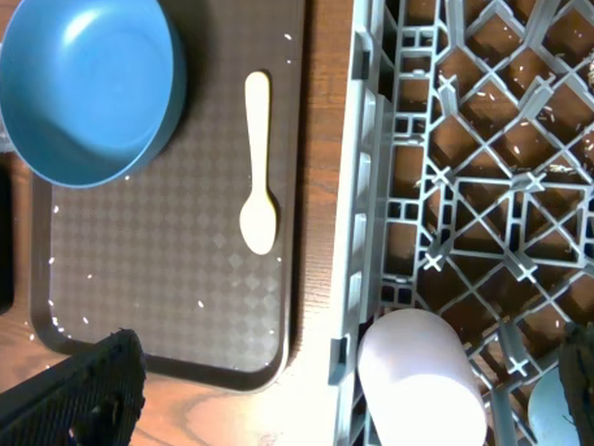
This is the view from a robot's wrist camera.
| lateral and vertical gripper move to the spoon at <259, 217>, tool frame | 7.6 cm to the left, 9.0 cm down. |
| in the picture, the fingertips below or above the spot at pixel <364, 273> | Below. |
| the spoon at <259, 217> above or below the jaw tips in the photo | Above. |
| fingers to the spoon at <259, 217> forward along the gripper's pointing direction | 26.5 cm. |
